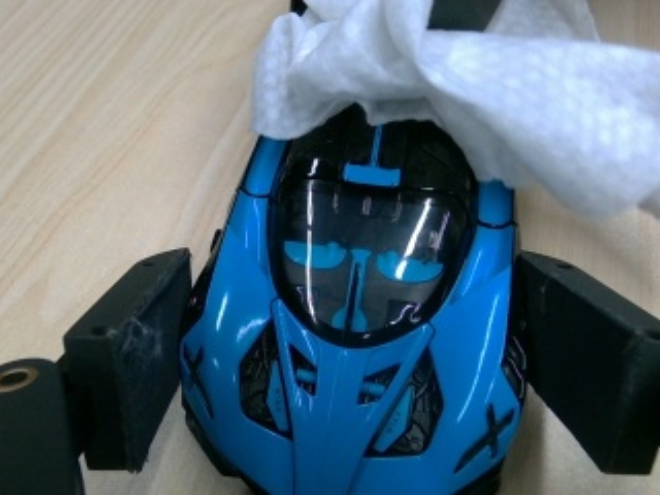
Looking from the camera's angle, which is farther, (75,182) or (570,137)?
(75,182)

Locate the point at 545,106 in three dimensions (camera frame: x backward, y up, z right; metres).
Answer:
(-0.078, 0.024, 0.037)

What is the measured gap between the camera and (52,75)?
6.53 inches

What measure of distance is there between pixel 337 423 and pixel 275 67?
0.222ft

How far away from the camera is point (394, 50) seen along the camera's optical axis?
73 mm

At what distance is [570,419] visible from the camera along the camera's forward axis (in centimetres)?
7.4

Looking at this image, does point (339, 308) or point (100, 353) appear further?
point (339, 308)

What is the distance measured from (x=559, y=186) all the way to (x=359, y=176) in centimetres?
3.6

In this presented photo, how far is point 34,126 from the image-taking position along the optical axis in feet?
0.501

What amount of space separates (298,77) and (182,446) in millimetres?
83

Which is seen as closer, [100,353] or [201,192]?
[100,353]

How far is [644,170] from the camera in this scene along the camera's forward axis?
3.09 inches

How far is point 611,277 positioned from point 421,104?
7.2cm

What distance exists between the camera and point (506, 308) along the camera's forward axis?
0.078 m

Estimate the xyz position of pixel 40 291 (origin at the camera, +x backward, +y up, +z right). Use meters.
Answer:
(-0.121, -0.012, -0.081)

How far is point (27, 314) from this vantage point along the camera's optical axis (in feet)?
0.385

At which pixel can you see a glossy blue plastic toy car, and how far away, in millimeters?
[357,341], 77 millimeters

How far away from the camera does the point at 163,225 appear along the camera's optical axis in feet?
0.424
